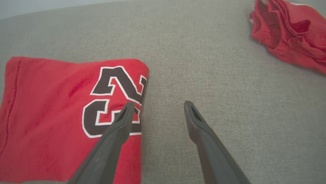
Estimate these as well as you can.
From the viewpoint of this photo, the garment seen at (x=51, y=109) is 165 mm away.
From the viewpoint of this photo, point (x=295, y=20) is 160 mm away.
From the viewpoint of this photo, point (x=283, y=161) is 143 mm away.
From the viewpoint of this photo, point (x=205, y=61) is 203 mm away.
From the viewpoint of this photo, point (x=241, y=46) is 213 mm away.
